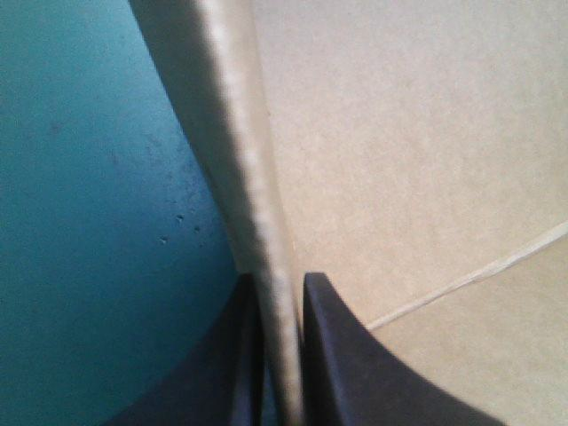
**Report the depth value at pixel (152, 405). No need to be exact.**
Around 64 millimeters

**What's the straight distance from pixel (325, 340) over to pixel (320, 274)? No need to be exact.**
Around 34 millimeters

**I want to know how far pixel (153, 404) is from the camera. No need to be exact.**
Around 64 millimeters

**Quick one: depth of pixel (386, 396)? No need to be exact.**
Around 64 millimeters

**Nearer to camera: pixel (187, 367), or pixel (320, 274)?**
Pixel (187, 367)

